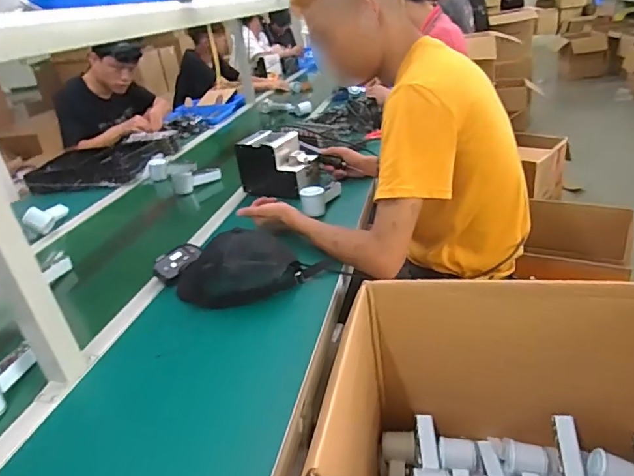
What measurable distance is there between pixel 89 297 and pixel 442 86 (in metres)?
0.88

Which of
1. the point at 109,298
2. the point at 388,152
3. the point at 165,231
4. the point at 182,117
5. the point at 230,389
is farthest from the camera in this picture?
the point at 182,117

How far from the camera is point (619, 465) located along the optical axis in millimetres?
743

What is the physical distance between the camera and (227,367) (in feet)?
2.52

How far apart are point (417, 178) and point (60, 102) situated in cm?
178.8

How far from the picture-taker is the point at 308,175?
4.073 ft

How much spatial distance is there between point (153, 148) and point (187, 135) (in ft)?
1.02

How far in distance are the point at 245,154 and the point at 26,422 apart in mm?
803

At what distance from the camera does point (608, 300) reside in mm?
751

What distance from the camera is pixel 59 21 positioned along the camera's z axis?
2.568 feet

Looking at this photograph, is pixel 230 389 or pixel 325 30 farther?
pixel 325 30

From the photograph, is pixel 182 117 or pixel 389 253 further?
pixel 182 117

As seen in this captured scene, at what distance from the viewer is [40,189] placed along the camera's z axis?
1601mm

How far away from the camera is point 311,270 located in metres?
0.89

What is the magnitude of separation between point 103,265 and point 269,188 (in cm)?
50.7

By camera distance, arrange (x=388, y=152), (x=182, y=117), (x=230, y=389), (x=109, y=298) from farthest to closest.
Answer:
(x=182, y=117) → (x=109, y=298) → (x=388, y=152) → (x=230, y=389)

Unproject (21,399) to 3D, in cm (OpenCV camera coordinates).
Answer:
(-44.1, 24.1, 71.7)

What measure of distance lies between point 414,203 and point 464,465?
1.508ft

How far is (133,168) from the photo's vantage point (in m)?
1.66

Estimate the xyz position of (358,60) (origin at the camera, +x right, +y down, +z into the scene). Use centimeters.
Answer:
(7.9, -34.1, 91.4)

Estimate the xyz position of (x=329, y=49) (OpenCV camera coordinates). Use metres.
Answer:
(0.024, -0.361, 0.910)

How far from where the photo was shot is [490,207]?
3.008 feet

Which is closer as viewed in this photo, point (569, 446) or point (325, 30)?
point (569, 446)
